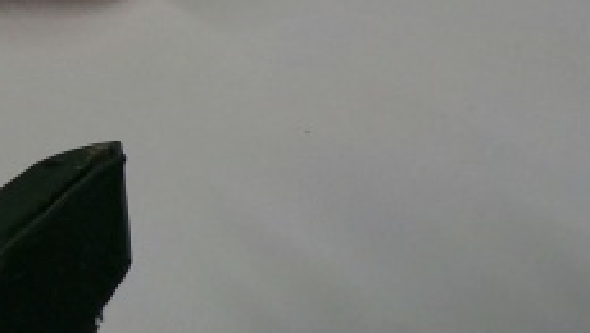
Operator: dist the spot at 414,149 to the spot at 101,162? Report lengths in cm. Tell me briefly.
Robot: Close to 14.1 cm.
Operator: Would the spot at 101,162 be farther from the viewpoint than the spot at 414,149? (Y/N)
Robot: N
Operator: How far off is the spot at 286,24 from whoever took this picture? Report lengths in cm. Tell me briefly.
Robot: About 26.6 cm.
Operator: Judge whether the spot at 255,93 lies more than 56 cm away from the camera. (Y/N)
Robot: N
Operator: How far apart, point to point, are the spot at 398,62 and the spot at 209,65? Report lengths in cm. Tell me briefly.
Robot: I'd say 8.6 cm.
